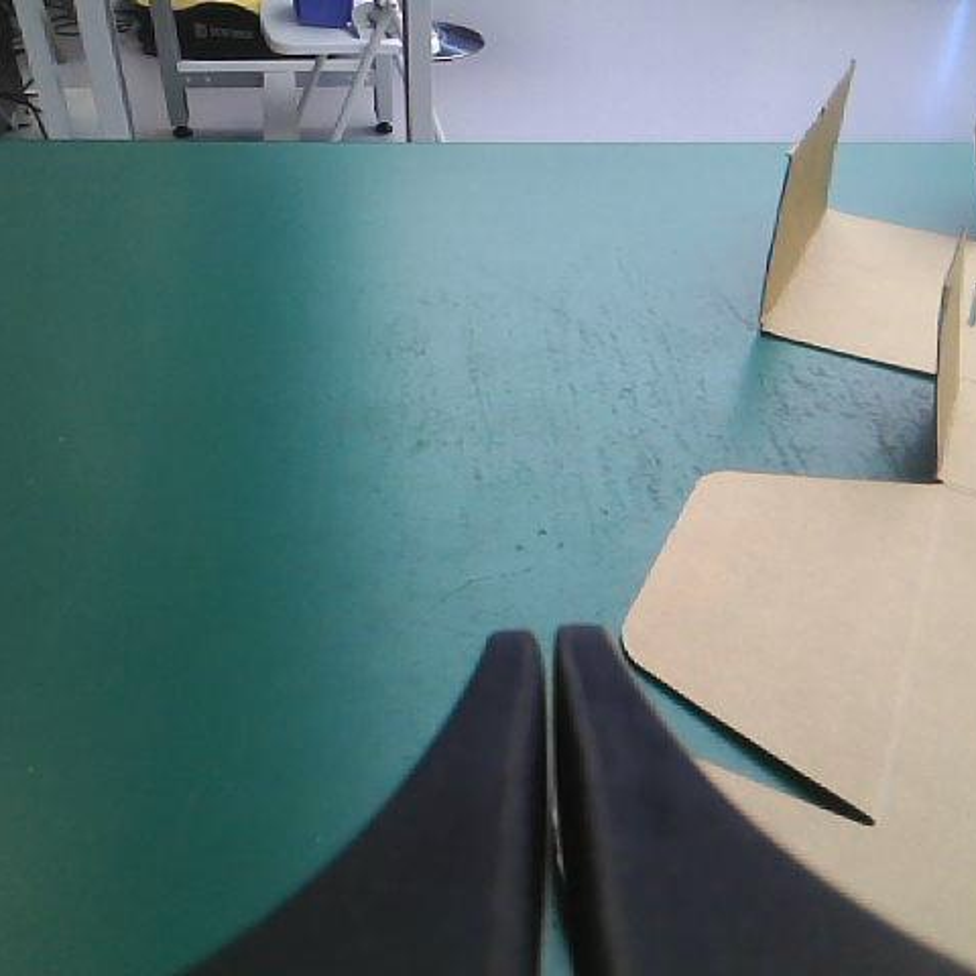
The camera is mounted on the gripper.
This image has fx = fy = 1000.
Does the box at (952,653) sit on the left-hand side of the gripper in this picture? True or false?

False

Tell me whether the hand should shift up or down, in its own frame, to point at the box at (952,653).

Down

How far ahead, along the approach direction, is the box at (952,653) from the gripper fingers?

Approx. 21.7 cm

